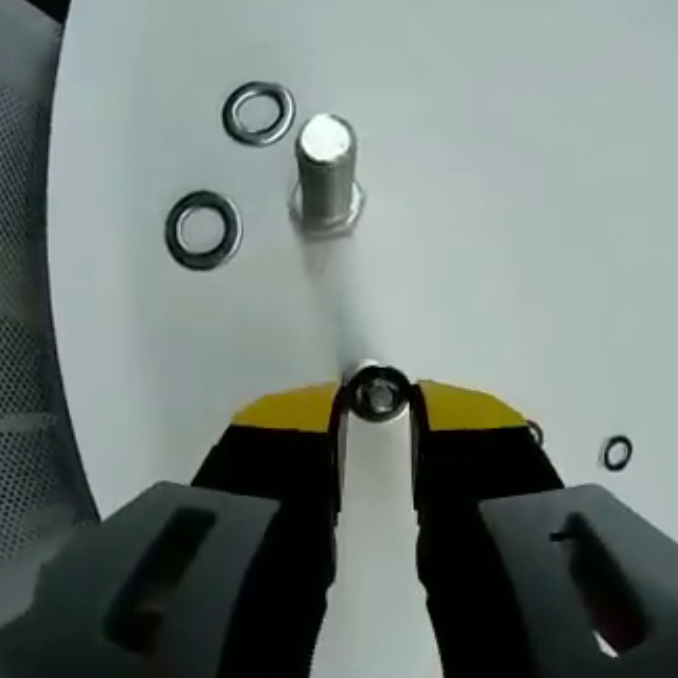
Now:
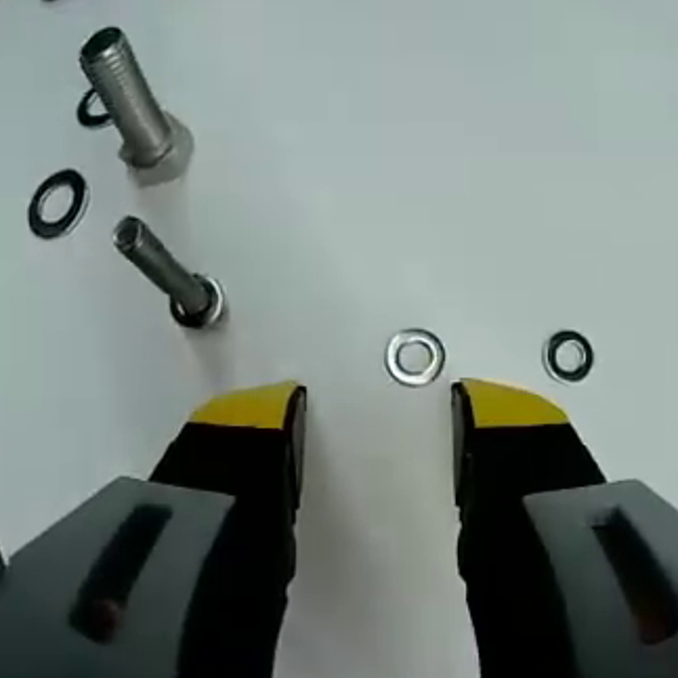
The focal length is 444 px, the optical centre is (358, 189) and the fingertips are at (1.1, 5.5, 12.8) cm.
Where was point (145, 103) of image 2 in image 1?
[348, 184]
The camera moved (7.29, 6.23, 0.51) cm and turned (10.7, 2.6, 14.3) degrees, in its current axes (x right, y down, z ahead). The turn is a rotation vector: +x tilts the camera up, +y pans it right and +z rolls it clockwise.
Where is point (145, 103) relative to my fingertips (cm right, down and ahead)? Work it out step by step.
Same point in image 1: (348, 184)
Lens distortion: too large to triangulate
Estimated depth ≈ 15.2 cm
Right of the camera ≈ -8.1 cm
Down from the camera ≈ -3.2 cm
Offset = (right, down, depth) - fingertips = (-8.1, -3.2, 15.2) - (1.1, 5.5, 12.8) = (-9.2, -8.7, 2.4) cm
Between the fingers? no
